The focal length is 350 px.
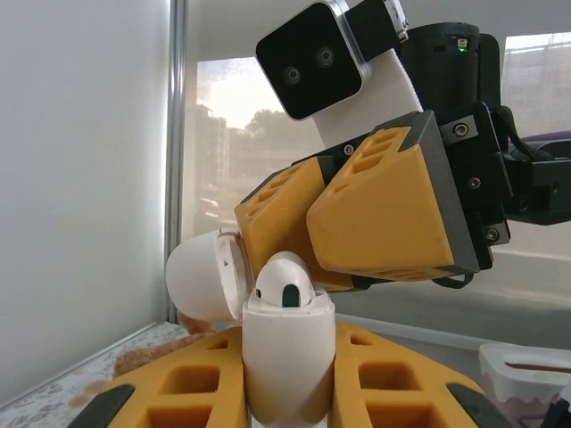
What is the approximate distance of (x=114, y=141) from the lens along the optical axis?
748mm

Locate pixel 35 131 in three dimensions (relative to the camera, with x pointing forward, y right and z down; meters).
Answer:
(0.596, -0.423, -0.142)

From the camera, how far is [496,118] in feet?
0.733

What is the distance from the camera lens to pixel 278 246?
0.112m

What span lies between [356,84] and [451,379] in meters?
0.125

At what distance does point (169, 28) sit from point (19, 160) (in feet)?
1.586

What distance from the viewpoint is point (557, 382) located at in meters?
0.515

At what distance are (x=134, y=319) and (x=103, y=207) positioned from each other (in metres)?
0.296

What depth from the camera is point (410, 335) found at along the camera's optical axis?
0.763m

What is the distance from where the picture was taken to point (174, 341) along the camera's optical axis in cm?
58.3

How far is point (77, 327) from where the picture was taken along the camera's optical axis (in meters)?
0.710

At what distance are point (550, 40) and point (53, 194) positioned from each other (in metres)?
0.957

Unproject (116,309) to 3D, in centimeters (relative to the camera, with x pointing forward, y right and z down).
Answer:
(79.9, -37.8, 21.9)

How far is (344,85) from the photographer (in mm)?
155

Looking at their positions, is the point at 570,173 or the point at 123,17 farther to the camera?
the point at 123,17

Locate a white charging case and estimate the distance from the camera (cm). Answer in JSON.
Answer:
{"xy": [285, 375], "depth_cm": 6.8}

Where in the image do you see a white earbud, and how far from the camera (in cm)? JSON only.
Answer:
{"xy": [284, 283], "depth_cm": 7.3}

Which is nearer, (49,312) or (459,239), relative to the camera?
(459,239)

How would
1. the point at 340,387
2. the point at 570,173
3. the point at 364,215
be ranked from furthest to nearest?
the point at 570,173
the point at 364,215
the point at 340,387
